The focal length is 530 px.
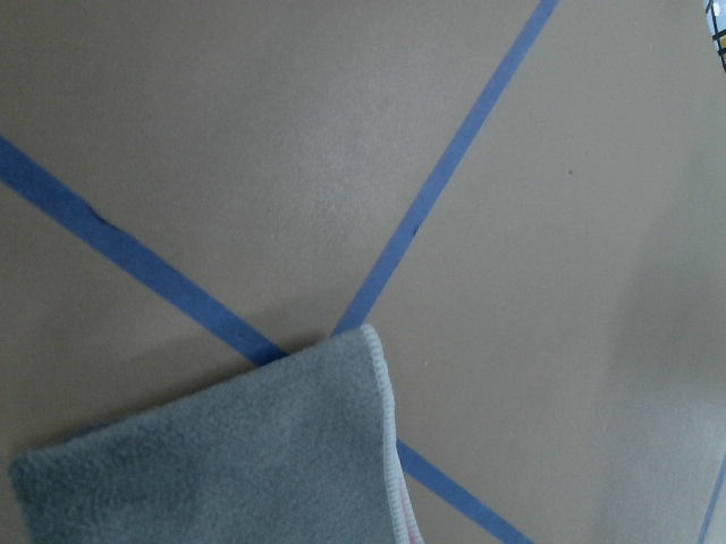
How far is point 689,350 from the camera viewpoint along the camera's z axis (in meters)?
0.40

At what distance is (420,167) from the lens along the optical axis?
23.7 cm

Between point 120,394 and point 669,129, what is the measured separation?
38.3 centimetres

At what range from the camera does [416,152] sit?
0.772 feet

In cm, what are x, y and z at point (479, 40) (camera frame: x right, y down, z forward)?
(5.7, -11.4, 25.6)

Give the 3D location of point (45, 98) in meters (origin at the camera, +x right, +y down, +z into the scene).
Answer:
(-0.092, -0.051, 0.153)

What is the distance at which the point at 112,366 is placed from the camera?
165 millimetres

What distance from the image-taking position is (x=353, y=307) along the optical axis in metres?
0.22

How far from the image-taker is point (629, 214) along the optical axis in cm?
34.1

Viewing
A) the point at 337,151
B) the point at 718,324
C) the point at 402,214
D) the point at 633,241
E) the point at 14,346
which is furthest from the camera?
the point at 718,324

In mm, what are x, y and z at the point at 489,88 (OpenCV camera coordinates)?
(63, -92, 262)

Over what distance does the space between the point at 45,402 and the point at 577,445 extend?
0.28 m

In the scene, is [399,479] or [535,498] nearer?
[399,479]

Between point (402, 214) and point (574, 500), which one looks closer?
point (402, 214)

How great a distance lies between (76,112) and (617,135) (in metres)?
0.30

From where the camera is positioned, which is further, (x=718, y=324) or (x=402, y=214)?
(x=718, y=324)

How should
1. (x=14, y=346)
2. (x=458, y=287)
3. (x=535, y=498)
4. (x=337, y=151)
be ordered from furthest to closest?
(x=535, y=498) > (x=458, y=287) > (x=337, y=151) > (x=14, y=346)

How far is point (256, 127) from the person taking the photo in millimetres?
191

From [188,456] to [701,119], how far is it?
42.6cm

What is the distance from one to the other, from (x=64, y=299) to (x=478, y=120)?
0.20m

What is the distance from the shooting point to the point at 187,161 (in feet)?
0.58

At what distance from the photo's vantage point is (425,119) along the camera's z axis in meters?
0.24

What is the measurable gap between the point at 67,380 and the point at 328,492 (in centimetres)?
10.5
